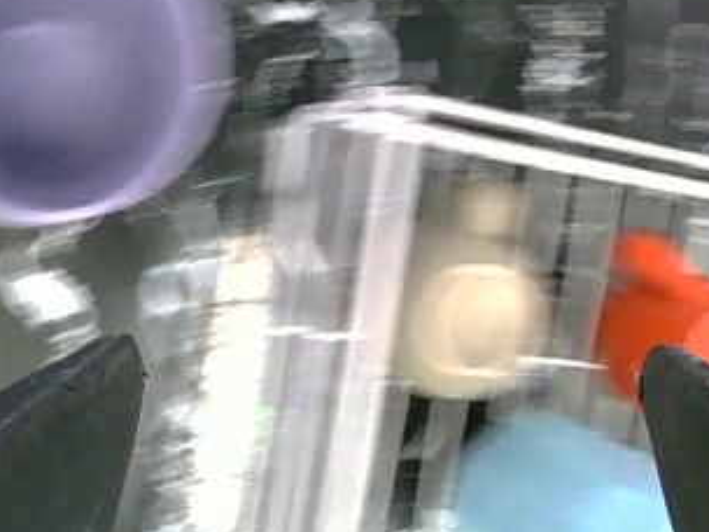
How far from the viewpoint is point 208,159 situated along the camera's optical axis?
376 millimetres

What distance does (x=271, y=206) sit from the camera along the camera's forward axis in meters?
0.386

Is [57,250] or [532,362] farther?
[532,362]

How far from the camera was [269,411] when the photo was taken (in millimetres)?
393

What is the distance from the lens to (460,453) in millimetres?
422

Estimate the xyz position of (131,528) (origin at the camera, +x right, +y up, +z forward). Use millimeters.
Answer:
(-91, -107, 381)

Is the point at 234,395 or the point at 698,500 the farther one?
the point at 234,395

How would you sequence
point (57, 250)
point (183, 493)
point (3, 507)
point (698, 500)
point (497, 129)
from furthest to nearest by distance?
point (497, 129), point (183, 493), point (57, 250), point (698, 500), point (3, 507)

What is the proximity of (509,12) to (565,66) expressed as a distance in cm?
3.8

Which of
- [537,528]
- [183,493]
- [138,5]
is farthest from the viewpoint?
[183,493]

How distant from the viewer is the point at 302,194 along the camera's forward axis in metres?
0.389

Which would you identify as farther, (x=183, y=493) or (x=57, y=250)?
(x=183, y=493)

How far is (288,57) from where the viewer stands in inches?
15.04

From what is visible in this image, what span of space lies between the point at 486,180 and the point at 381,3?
0.359ft

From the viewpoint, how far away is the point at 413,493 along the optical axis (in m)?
0.417

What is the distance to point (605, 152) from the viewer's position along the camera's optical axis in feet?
1.415

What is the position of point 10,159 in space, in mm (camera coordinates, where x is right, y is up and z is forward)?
(-130, 41, 351)

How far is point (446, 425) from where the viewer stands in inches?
16.47

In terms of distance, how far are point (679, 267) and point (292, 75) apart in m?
0.178

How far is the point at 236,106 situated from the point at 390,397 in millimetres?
144

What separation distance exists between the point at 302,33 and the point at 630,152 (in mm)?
170

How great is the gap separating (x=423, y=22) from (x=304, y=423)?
0.183 meters

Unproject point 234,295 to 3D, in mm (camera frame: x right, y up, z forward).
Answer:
(-50, -12, 384)
